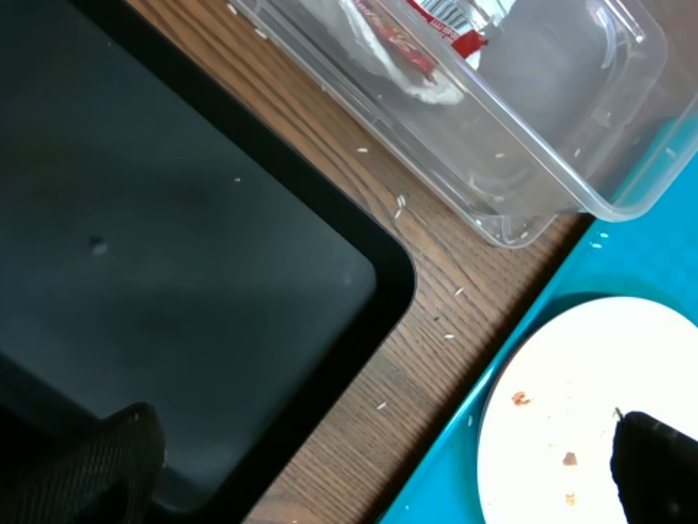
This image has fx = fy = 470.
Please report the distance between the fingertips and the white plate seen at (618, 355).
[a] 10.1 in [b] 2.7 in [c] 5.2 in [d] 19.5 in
a
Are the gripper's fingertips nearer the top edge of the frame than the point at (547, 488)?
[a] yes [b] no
a
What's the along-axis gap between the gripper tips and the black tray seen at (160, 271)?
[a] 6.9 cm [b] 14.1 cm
b
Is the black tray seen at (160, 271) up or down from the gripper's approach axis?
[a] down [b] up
a
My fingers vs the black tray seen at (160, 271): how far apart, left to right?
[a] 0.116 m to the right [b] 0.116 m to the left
b
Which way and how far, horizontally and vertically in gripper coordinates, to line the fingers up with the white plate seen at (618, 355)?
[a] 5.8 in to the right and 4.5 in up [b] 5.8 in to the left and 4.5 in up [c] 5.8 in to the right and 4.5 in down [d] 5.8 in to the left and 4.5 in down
c
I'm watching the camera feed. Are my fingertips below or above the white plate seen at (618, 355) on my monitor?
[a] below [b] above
a
